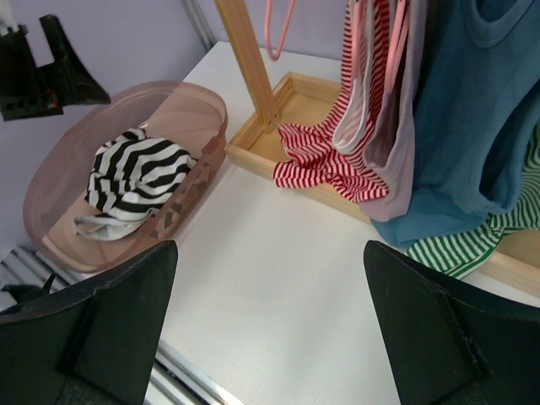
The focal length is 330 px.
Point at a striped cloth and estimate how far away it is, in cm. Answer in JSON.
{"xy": [137, 170], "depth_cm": 66.5}
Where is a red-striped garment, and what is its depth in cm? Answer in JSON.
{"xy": [315, 164], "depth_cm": 59.5}
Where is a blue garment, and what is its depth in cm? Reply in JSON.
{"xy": [477, 114], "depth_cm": 30.2}
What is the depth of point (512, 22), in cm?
23.4
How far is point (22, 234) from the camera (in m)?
0.739
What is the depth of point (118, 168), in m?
0.683
